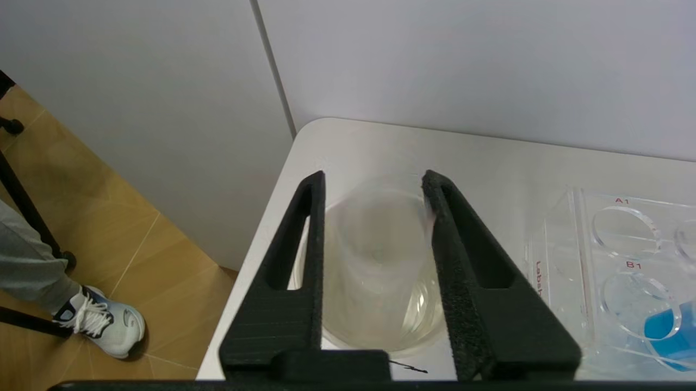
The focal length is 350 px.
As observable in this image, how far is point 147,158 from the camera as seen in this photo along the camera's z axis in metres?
0.563

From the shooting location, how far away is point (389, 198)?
0.183 metres

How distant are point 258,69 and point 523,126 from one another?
0.790 feet

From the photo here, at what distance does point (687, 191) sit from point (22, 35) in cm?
65.8

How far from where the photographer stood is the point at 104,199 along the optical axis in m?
1.339

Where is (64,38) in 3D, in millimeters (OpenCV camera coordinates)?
(-296, -163, 367)

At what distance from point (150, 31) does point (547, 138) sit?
36.9 centimetres

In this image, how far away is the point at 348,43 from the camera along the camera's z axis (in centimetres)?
27.3

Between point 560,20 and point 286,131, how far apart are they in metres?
0.269

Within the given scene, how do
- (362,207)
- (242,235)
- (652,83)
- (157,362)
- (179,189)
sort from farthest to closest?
1. (157,362)
2. (242,235)
3. (179,189)
4. (652,83)
5. (362,207)

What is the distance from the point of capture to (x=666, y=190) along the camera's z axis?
0.271 meters

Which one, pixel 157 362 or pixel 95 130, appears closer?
pixel 95 130

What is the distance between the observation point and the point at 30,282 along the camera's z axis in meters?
0.861

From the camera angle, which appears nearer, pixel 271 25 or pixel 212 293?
pixel 271 25

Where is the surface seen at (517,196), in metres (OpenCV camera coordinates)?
(0.140, 0.003, 0.283)

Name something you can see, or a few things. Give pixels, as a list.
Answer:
- blurred clear empty test tube (375, 255)

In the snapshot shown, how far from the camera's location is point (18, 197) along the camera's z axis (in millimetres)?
1048

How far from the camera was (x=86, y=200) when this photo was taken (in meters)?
1.344
